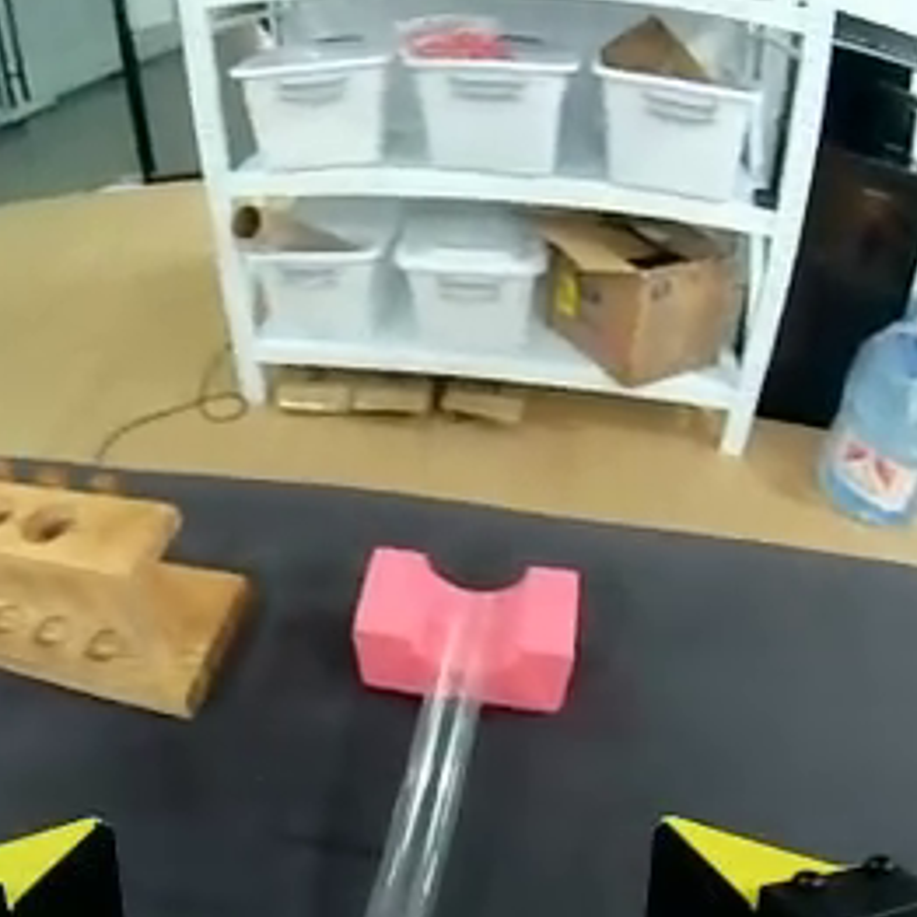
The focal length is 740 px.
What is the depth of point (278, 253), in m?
1.421
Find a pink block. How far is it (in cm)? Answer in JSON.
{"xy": [530, 621], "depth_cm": 26.7}
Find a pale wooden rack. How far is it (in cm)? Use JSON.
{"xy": [78, 558], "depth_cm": 22.9}
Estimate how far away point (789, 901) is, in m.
0.072
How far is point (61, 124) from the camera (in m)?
2.881
